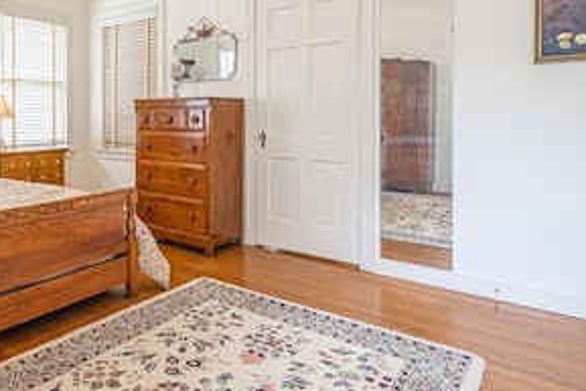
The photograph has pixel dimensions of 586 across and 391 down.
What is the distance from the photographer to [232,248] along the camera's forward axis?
4287mm

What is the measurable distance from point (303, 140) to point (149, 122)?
51.2 inches

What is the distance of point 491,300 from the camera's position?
3522mm

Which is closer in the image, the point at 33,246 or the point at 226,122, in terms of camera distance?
the point at 33,246

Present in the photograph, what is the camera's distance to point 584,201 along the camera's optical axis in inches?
129

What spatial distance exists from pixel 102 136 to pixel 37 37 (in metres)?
1.26

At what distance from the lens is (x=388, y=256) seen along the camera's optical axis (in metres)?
3.87

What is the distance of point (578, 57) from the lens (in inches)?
123

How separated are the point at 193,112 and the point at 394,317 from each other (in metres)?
1.95

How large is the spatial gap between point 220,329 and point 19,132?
3.14m

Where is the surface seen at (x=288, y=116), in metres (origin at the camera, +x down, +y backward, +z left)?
(-0.65, -4.08, 0.06)

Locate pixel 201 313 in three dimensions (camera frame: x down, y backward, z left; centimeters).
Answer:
(63, -286, 53)

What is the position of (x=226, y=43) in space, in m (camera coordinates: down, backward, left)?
(-1.31, -4.18, 0.58)

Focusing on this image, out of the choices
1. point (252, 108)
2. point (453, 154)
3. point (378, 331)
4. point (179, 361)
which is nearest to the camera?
point (179, 361)

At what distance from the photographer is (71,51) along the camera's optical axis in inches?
190

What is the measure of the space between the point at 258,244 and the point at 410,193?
1.30m

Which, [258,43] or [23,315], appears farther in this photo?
[258,43]

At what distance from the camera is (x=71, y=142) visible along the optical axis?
197 inches

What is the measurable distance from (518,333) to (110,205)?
2.22 metres

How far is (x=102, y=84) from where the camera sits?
496 centimetres

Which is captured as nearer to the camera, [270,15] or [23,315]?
[23,315]

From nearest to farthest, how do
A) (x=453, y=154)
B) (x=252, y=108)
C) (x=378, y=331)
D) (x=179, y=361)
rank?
(x=179, y=361) → (x=378, y=331) → (x=453, y=154) → (x=252, y=108)

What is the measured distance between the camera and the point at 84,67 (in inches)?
197
